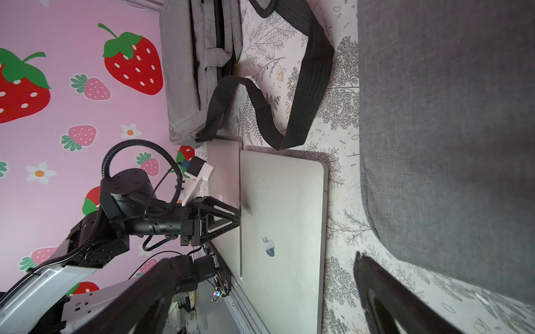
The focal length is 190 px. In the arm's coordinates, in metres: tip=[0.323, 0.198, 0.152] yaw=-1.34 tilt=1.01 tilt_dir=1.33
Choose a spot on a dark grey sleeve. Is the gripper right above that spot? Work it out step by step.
Dark grey sleeve: at (448, 144)
Going straight down, the gripper lands at: (376, 222)
Offset right in the image ≈ 0.044 m
Offset up in the image ≈ 0.061 m
Image right, in the arm's axes = (cos(yaw), sin(yaw)) = (cos(-1.34), sin(-1.34)) = (0.229, -0.973)
Image up, in the arm's axes = (-sin(yaw), cos(yaw)) = (0.973, 0.229)
Move = offset right × image right + offset up × image up = 0.044 × (0.229, -0.973) + 0.061 × (0.973, 0.229) = (0.069, -0.029) m
Goal = tip + move = (0.323, 0.198) + (0.069, -0.029) = (0.392, 0.169) m
Distance to move = √(0.069² + (-0.029)²) = 0.075 m
Lined up (within 0.02 m)? 0.075 ≥ 0.02, so no
